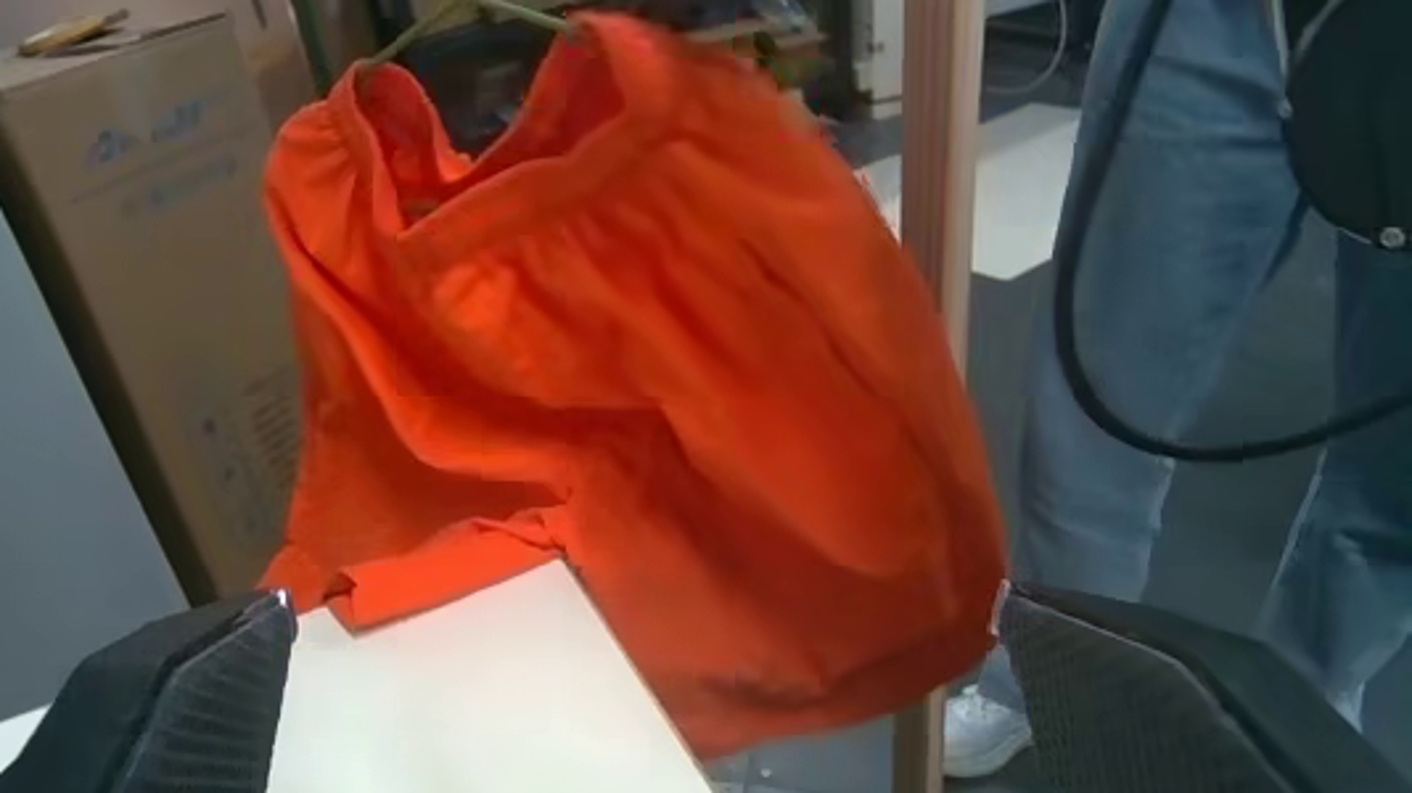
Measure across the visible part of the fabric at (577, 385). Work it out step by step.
Actual span ≈ 29.6 cm
Endpoints: (308, 385), (961, 385)
Span in the image = 961 − 308 = 653 px
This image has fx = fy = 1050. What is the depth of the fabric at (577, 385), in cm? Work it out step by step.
Distance = focal length × actual span ÷ span in the image = 1050 × 29.6 ÷ 653 = 47.6 cm
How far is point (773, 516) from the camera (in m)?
0.451
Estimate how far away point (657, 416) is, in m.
0.455
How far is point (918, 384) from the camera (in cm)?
42.2
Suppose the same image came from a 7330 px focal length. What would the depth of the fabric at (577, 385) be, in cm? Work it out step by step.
Distance = focal length × actual span ÷ span in the image = 7330 × 29.6 ÷ 653 = 332.3 cm
